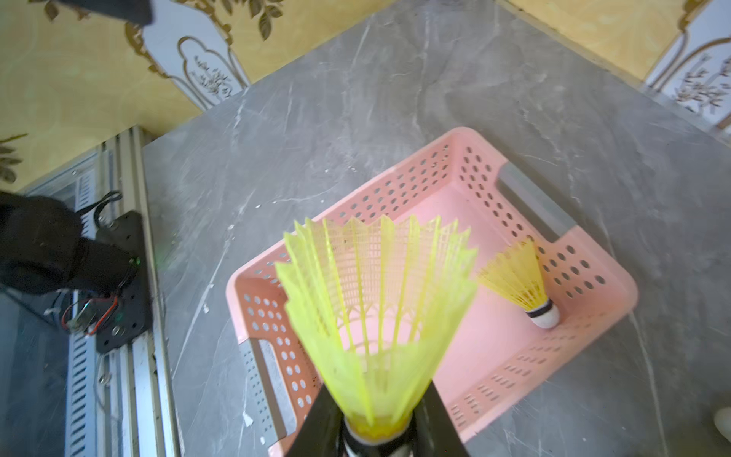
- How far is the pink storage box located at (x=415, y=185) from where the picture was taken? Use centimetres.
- About 31.0 centimetres
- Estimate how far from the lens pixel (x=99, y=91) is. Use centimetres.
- About 45.4 centimetres
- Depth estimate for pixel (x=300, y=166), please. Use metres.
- About 0.414 metres
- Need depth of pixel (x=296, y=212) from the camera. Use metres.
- About 0.379 metres
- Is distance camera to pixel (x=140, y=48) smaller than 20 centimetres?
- No
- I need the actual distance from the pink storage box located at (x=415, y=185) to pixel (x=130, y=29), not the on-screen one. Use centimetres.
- About 52.2 centimetres
